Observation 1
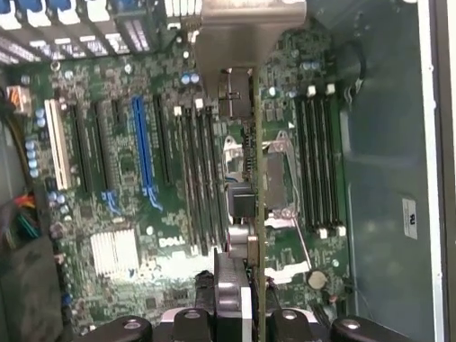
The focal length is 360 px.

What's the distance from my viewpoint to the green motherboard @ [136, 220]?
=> approximately 14.2 inches
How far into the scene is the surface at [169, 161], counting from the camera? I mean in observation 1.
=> approximately 14.1 inches
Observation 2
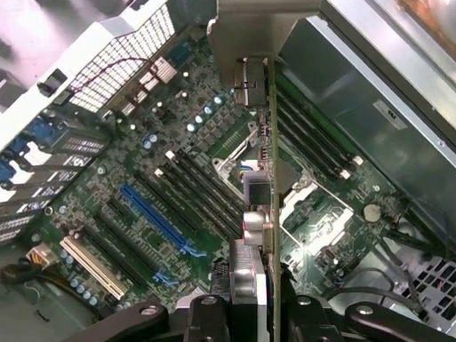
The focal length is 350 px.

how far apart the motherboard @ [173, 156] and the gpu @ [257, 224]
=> approximately 9.3 inches
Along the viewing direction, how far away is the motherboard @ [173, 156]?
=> approximately 14.1 inches
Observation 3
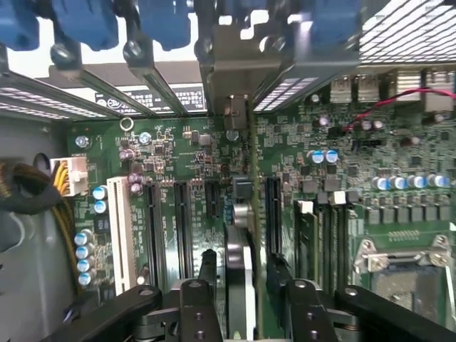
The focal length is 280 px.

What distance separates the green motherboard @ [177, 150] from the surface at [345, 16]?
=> approximately 5.4 inches
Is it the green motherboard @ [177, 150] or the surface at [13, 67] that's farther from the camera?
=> the green motherboard @ [177, 150]
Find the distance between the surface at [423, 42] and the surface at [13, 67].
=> approximately 6.2 inches
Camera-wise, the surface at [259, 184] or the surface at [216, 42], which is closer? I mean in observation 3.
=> the surface at [216, 42]
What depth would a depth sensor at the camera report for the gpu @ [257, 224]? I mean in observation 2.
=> approximately 5.4 inches
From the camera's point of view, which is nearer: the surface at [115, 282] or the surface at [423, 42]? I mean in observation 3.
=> the surface at [423, 42]
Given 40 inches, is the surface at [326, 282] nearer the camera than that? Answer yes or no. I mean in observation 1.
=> yes
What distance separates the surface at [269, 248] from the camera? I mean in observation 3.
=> approximately 7.6 inches
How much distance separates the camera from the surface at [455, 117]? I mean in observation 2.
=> approximately 15.8 inches
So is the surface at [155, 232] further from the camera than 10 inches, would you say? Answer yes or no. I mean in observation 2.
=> yes
